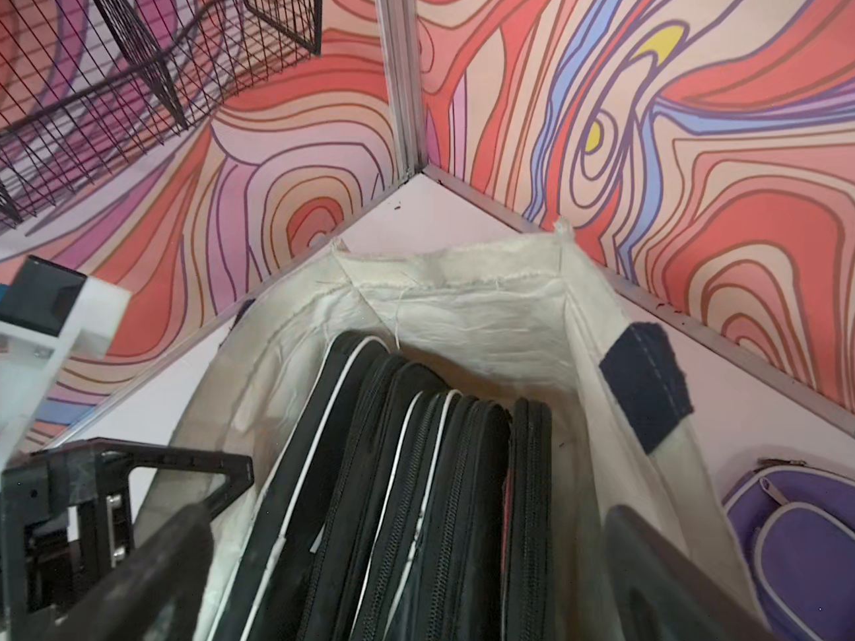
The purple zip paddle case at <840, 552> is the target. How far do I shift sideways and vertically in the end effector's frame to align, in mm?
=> right: 307 millimetres / down: 213 millimetres
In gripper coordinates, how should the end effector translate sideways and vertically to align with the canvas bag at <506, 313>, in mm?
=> right: 60 millimetres / down: 49 millimetres
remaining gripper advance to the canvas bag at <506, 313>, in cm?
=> 16.8 centimetres
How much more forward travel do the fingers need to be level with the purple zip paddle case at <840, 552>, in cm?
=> 13.9 centimetres
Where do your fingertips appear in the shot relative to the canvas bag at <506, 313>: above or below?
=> below
